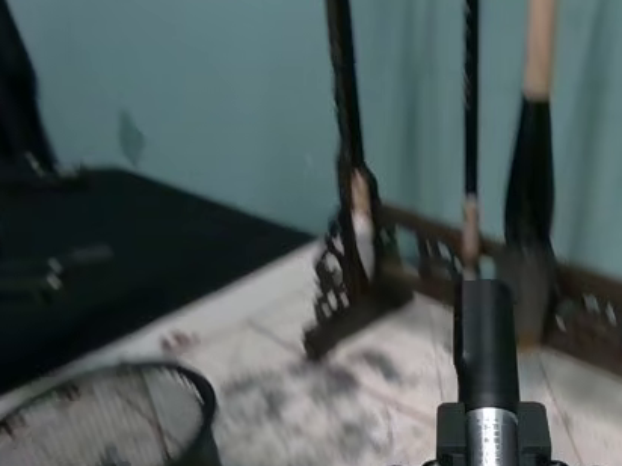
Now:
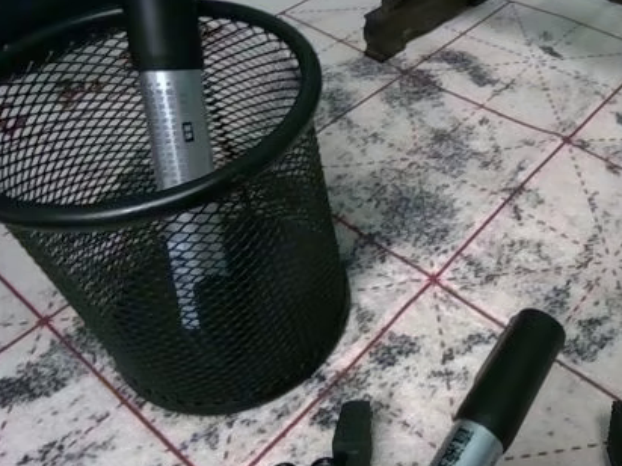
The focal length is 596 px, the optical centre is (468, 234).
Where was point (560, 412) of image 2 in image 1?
out of view
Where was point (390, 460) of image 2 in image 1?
out of view
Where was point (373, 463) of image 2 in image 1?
out of view
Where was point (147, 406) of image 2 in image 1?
out of view
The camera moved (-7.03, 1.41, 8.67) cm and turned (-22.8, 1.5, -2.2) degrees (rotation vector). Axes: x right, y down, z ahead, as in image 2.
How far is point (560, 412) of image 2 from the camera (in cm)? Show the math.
Match in image 1: out of view, so can't triangulate
Depth by eye ≈ 19.5 cm
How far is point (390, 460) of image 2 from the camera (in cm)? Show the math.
Match in image 1: out of view, so can't triangulate
Depth by eye ≈ 18.4 cm
